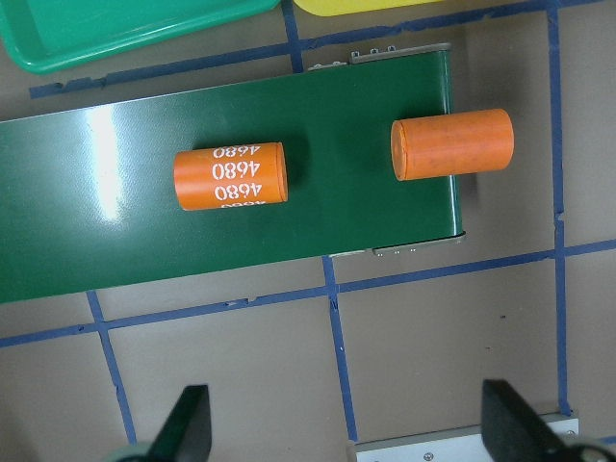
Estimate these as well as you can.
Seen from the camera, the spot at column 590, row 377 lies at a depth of 19 in.
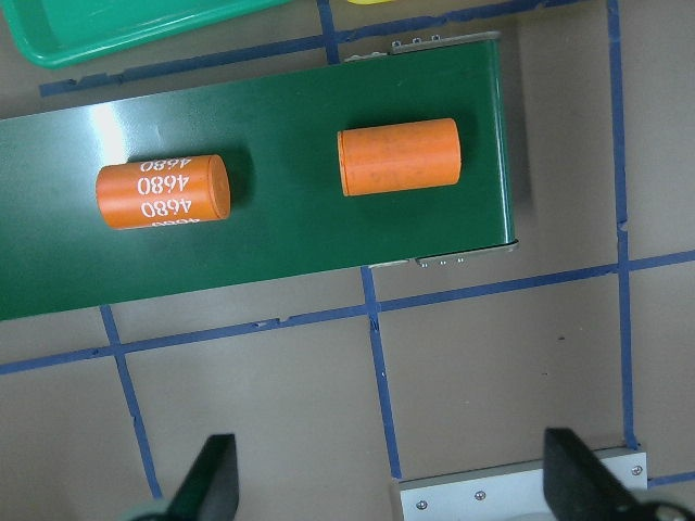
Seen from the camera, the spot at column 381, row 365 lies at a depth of 19 in.
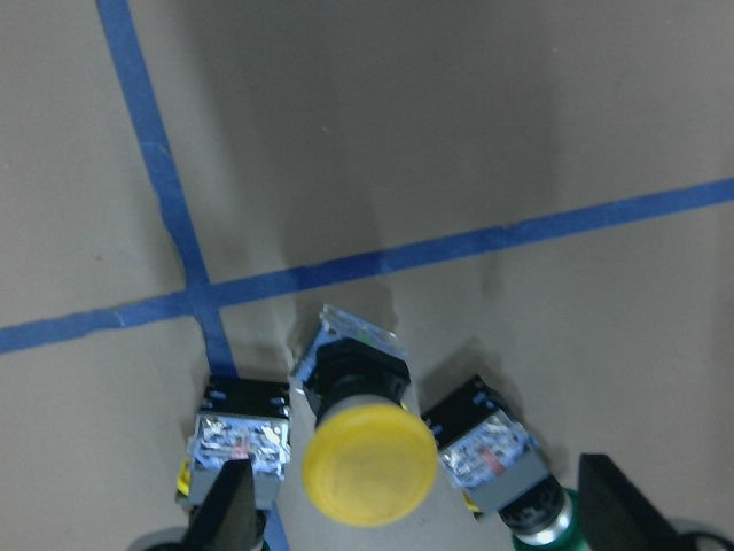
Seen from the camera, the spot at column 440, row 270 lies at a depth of 8 in.
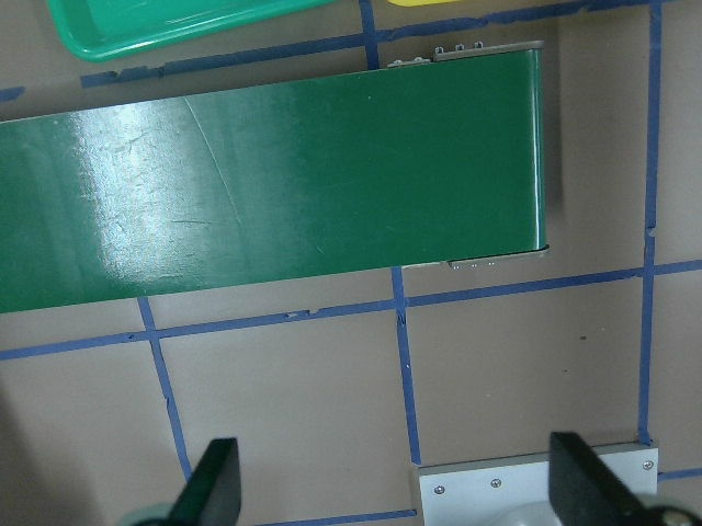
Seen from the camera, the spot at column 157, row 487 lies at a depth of 22 in.
